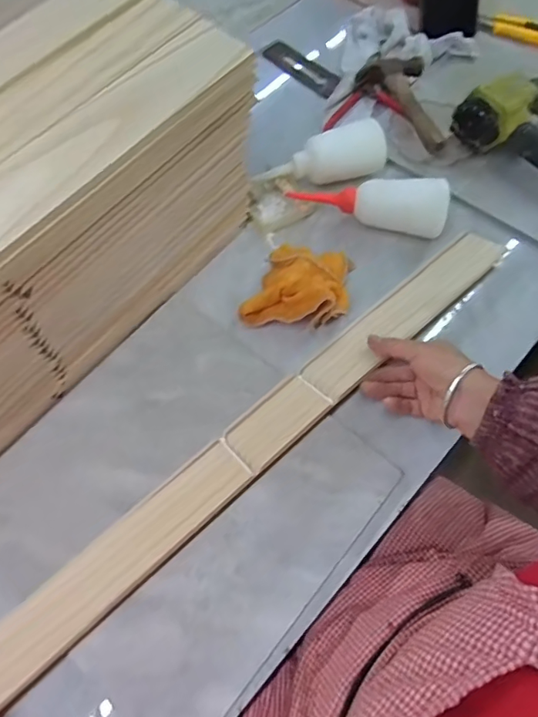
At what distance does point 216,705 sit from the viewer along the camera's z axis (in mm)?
371

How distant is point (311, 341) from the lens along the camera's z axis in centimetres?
51.5

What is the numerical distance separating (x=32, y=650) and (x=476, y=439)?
15.85 inches

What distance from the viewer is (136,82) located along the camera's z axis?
373 millimetres

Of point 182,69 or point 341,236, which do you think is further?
point 341,236

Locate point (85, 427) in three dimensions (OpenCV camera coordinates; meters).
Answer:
(-0.178, 0.067, 0.466)

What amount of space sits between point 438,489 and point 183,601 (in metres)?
0.307

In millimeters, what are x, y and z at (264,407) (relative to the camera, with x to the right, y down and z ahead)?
(-4, 48, 474)

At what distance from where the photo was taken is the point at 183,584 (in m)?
0.411

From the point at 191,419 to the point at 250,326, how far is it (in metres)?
0.118

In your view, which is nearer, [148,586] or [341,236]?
[148,586]

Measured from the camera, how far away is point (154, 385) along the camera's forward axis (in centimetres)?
49.2

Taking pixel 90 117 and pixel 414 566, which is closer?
pixel 90 117

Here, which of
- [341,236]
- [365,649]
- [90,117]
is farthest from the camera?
[341,236]

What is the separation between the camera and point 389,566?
46.3cm

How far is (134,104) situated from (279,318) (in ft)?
0.789

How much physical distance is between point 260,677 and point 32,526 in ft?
0.779

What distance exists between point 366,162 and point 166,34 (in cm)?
29.2

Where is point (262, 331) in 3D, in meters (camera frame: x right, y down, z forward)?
(-0.007, -0.030, 0.519)

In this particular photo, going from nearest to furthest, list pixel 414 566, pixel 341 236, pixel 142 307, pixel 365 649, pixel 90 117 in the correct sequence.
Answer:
1. pixel 90 117
2. pixel 365 649
3. pixel 414 566
4. pixel 142 307
5. pixel 341 236

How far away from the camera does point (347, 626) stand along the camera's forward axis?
427mm

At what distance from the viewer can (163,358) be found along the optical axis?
507 millimetres

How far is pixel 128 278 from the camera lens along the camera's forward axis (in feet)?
1.532
